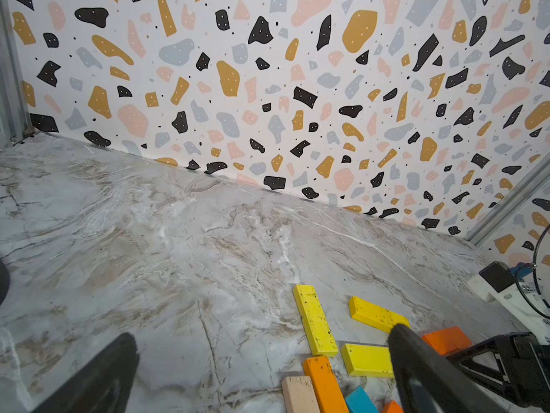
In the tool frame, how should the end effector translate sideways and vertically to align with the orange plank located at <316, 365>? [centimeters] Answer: It's 7.0 centimeters right and 18.2 centimeters down in the gripper's frame.
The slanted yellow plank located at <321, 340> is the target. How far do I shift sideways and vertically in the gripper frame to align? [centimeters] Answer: Move 8.3 centimeters right and 18.3 centimeters down.
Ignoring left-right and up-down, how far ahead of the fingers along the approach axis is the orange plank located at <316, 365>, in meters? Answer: About 0.103 meters.
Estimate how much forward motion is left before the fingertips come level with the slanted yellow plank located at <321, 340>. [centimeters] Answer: It's 13.2 centimeters.
